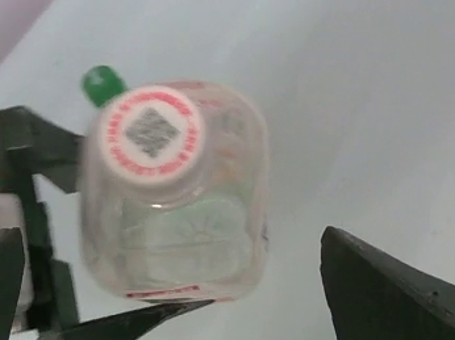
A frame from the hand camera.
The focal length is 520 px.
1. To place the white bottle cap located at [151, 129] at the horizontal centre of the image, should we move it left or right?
right
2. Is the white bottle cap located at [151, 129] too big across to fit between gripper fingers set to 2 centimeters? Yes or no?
yes
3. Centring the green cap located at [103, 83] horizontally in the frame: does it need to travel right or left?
right
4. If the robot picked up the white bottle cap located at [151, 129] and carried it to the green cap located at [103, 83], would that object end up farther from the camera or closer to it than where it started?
farther
